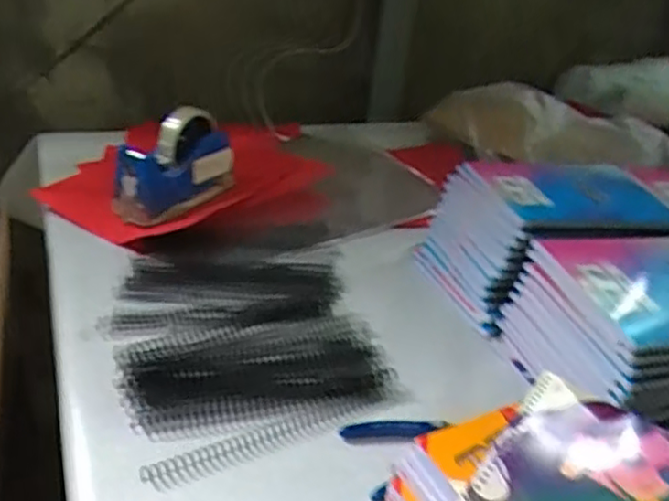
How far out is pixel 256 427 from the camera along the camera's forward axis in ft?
1.693

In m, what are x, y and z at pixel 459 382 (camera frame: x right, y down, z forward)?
(0.114, 0.120, 0.587)

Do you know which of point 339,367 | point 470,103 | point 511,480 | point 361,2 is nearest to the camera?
point 511,480

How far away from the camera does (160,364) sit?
553 mm

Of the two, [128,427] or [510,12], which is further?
[510,12]

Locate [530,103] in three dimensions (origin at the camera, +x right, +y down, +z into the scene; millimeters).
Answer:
(287, -215, 948)

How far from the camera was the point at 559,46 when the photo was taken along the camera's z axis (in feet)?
4.176

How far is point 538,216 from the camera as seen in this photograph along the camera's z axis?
64.8cm

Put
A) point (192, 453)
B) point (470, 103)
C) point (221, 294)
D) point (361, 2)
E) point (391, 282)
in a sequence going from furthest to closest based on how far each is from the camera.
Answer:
point (361, 2), point (470, 103), point (391, 282), point (221, 294), point (192, 453)

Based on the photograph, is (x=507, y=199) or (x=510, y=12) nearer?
(x=507, y=199)

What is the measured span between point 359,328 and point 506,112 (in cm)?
49.0

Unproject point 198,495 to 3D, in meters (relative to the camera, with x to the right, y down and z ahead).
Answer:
(-0.096, 0.173, 0.456)

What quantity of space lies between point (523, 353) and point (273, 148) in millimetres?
491

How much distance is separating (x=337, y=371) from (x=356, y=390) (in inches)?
1.07

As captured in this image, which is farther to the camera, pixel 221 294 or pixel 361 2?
pixel 361 2

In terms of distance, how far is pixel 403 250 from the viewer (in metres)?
0.791

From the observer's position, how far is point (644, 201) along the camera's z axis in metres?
0.703

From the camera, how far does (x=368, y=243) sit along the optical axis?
790 mm

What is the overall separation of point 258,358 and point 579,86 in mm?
982

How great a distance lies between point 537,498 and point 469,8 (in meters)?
0.939

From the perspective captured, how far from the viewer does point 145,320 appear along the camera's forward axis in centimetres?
60.3

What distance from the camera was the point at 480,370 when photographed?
60.6 cm

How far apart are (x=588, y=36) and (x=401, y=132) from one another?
1.586ft
